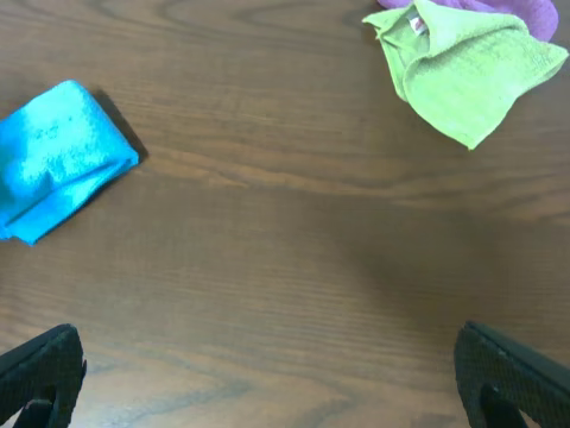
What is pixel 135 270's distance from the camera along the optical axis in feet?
1.11

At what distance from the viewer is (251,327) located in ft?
1.06

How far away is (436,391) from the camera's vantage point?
1.022ft

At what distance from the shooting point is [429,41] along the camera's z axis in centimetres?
37.6

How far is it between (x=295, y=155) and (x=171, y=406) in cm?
25.4

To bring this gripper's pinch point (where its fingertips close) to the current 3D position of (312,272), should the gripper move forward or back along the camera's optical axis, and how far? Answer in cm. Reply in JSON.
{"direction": "forward", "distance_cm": 25.2}

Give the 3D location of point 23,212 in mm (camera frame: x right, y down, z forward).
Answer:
(-232, -2, 326)

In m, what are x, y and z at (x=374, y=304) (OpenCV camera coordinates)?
(0.077, 0.078, 0.338)

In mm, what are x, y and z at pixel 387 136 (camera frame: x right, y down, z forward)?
(108, -82, 414)

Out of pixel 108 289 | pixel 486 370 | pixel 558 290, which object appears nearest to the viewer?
pixel 486 370

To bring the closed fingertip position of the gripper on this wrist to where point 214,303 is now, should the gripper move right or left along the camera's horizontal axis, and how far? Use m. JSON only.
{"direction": "left", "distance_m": 0.056}

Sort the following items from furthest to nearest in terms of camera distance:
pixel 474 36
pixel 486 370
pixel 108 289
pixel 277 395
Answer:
pixel 474 36 > pixel 108 289 > pixel 277 395 > pixel 486 370

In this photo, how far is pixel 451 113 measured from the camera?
15.80 inches

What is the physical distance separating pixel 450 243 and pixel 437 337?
8.8 cm

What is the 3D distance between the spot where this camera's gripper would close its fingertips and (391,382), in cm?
25.6

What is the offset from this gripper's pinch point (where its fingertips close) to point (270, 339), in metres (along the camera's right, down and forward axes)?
(-0.007, 0.070, 0.226)

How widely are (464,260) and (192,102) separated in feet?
1.05

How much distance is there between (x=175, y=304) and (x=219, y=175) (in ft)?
0.44

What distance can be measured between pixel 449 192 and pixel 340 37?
232 mm

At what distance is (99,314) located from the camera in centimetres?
32.1

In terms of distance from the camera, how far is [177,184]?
0.38 m

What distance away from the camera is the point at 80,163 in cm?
33.8

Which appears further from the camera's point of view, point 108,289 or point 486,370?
point 108,289

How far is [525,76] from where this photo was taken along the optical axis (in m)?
0.40

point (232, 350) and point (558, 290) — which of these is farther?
point (558, 290)

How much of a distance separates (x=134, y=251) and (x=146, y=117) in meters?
0.15

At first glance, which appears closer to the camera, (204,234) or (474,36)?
(204,234)
